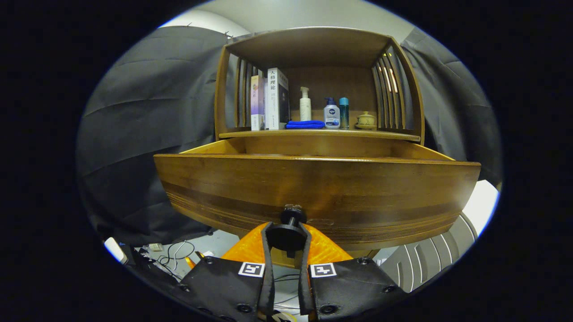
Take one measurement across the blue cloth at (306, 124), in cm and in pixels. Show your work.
Physical span ≈ 13.5 cm
Edges: (286, 124), (325, 124)
Apparent span = 325 − 286 = 39 px
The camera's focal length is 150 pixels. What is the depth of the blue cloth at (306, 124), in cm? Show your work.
Distance = focal length × physical span / apparent span = 150 × 13.5 / 39 = 51.9 cm
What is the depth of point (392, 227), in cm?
13.3
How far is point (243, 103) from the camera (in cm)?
48.3
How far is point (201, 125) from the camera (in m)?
0.804
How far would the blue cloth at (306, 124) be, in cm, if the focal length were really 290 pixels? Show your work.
Distance = focal length × physical span / apparent span = 290 × 13.5 / 39 = 100.4 cm
